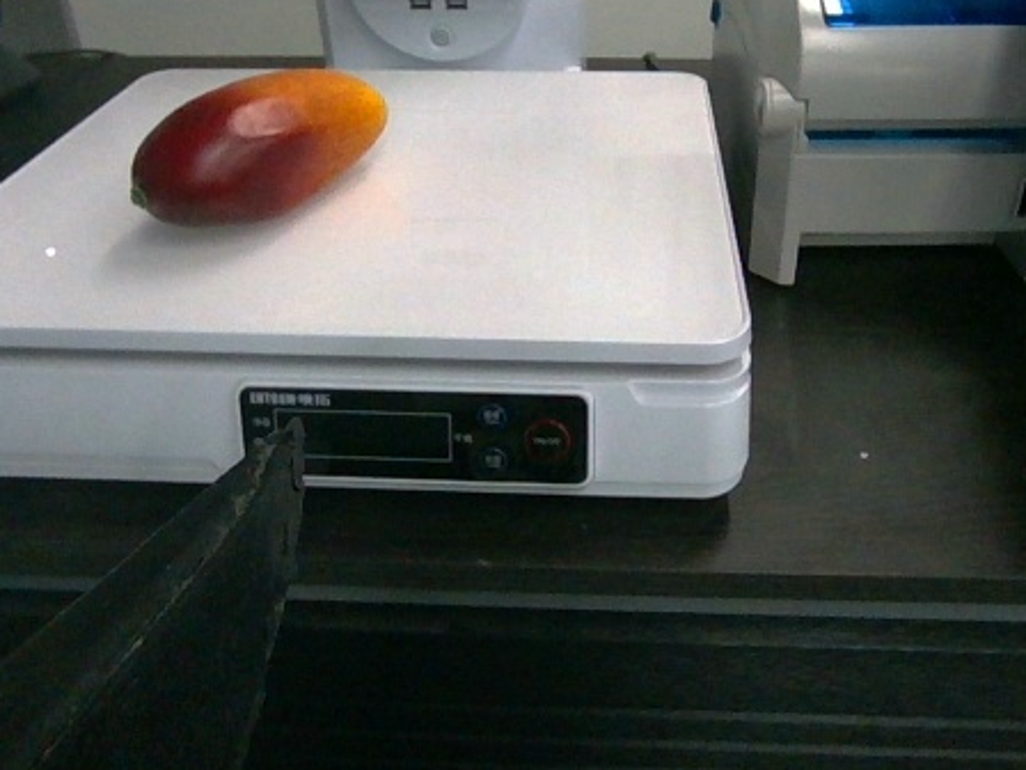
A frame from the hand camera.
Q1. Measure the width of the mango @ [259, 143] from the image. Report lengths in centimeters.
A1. About 5.8 centimeters

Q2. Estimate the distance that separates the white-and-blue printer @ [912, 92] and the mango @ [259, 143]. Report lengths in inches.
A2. About 12.3 inches

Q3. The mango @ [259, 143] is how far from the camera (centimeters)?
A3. About 37.9 centimeters

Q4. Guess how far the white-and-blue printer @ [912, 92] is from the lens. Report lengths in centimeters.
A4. About 46.7 centimeters

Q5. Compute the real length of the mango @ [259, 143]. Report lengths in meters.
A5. About 0.115 meters

